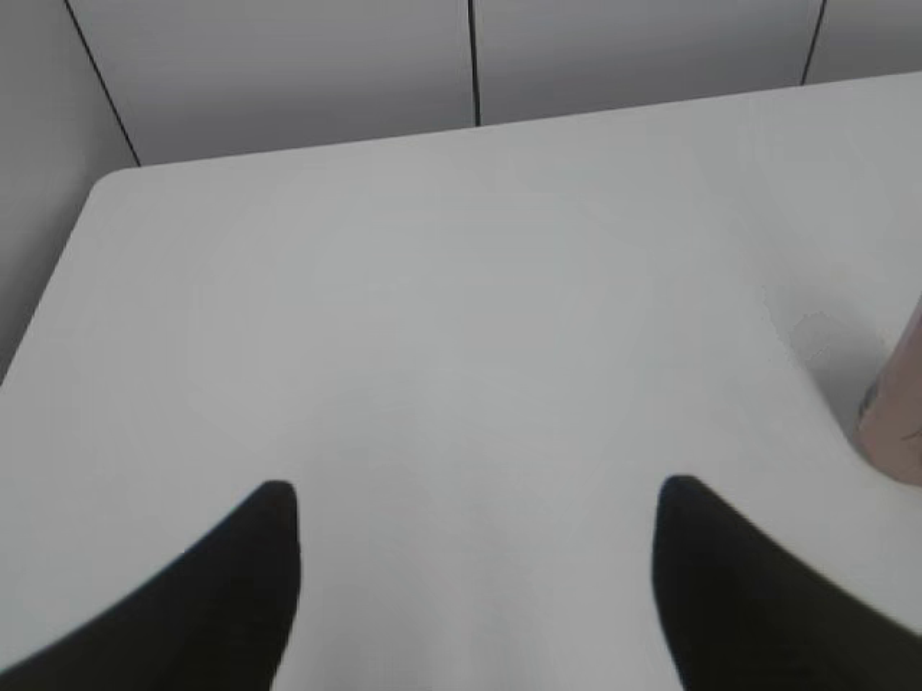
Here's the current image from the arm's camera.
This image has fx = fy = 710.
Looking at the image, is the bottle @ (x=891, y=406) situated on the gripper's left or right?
Right
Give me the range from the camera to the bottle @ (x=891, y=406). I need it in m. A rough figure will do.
0.40 m
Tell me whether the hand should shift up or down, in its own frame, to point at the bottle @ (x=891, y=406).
Down
